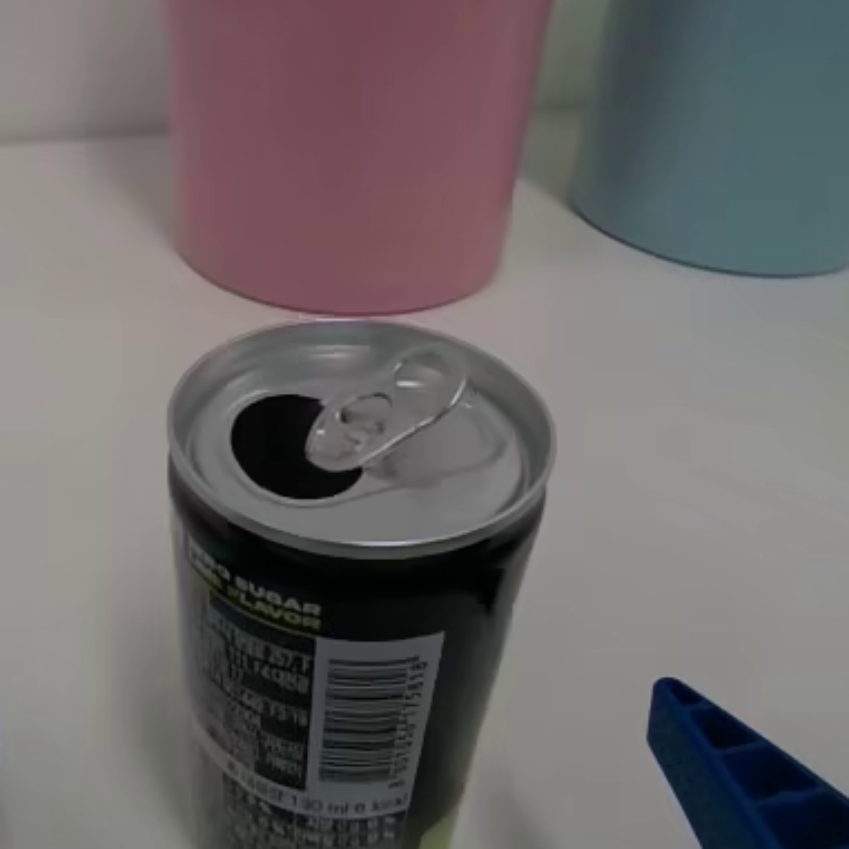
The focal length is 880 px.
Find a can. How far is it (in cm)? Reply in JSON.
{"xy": [346, 642], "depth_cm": 10.9}
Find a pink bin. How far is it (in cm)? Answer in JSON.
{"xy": [368, 14], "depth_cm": 28.9}
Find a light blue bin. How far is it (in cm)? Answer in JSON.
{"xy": [745, 14], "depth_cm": 35.3}
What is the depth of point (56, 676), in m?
0.21
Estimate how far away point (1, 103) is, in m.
0.48
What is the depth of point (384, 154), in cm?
32.0
